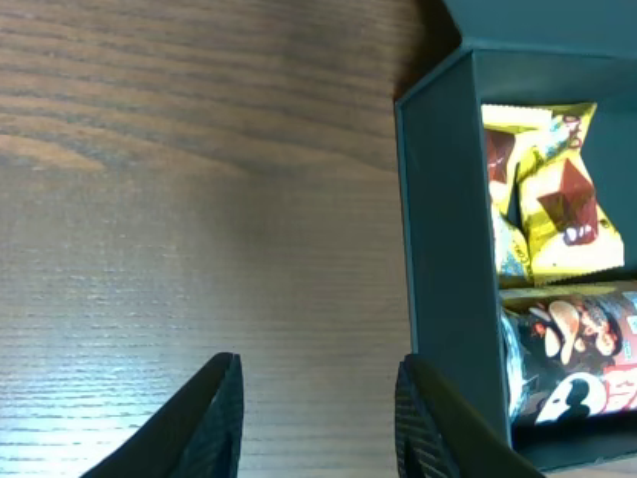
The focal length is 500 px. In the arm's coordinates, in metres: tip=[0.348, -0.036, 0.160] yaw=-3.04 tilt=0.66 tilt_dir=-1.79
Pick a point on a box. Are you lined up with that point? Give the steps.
Box: pixel (599, 19)
Where the gripper would land, going straight down: (236, 319)
Offset right in the image: about 0.167 m
Offset up in the image: about 0.151 m
Image right, in the arm's axes = (cos(yaw), sin(yaw)) = (cos(-3.04), sin(-3.04)) = (-0.995, -0.101)
Image up, in the arm's axes = (-sin(yaw), cos(yaw)) = (0.101, -0.995)
Move = offset right * image right + offset up * image up = 0.167 * (-0.995, -0.101) + 0.151 * (0.101, -0.995) = (-0.151, -0.167) m
Target = tip + move = (0.348, -0.036) + (-0.151, -0.167) = (0.197, -0.203) m
Distance to move = sqrt((-0.151)^2 + (-0.167)^2) = 0.225 m
Lined up (within 0.02 m)? 0.225 >= 0.02, so no
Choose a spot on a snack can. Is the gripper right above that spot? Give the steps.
Snack can: pixel (599, 347)
Where the gripper would land, going straight down: (236, 319)
Offset right in the image: about 0.156 m
Offset up in the image: about -0.008 m
Image right, in the arm's axes = (cos(yaw), sin(yaw)) = (cos(-3.04), sin(-3.04)) = (-0.995, -0.101)
Image up, in the arm's axes = (-sin(yaw), cos(yaw)) = (0.101, -0.995)
Move = offset right * image right + offset up * image up = 0.156 * (-0.995, -0.101) + (-0.008) * (0.101, -0.995) = (-0.156, -0.008) m
Target = tip + move = (0.348, -0.036) + (-0.156, -0.008) = (0.192, -0.044) m
Distance to move = sqrt((-0.156)^2 + (-0.008)^2) = 0.156 m
Lined up (within 0.02 m)? 0.156 >= 0.02, so no
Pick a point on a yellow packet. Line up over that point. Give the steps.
Yellow packet: pixel (576, 247)
Where the gripper would land, going straight down: (236, 319)
Offset right in the image: about 0.173 m
Offset up in the image: about 0.039 m
Image right, in the arm's axes = (cos(yaw), sin(yaw)) = (cos(-3.04), sin(-3.04)) = (-0.995, -0.101)
Image up, in the arm's axes = (-sin(yaw), cos(yaw)) = (0.101, -0.995)
Move = offset right * image right + offset up * image up = 0.173 * (-0.995, -0.101) + 0.039 * (0.101, -0.995) = (-0.168, -0.056) m
Target = tip + move = (0.348, -0.036) + (-0.168, -0.056) = (0.180, -0.092) m
Distance to move = sqrt((-0.168)^2 + (-0.056)^2) = 0.177 m
Lined up before moving (within 0.02 m)? 0.177 >= 0.02, so no
